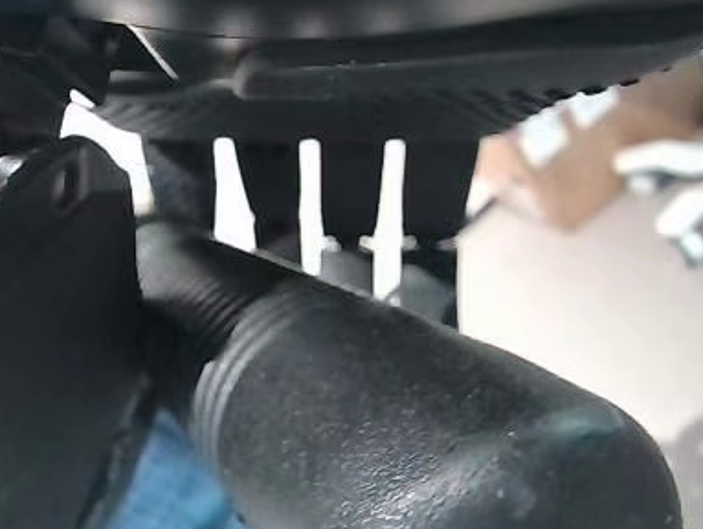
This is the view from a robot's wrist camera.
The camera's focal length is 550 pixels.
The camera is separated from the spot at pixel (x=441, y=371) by 0.07 metres.
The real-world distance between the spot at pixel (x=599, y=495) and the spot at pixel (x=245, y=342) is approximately 0.04 metres.
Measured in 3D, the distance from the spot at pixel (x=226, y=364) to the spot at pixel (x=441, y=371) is 0.03 metres.
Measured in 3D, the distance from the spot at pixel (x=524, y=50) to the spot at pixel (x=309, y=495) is 0.05 metres.
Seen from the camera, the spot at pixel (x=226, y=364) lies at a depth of 0.07 metres.
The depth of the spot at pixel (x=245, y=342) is 0.07 metres.
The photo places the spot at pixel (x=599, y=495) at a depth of 0.06 metres.
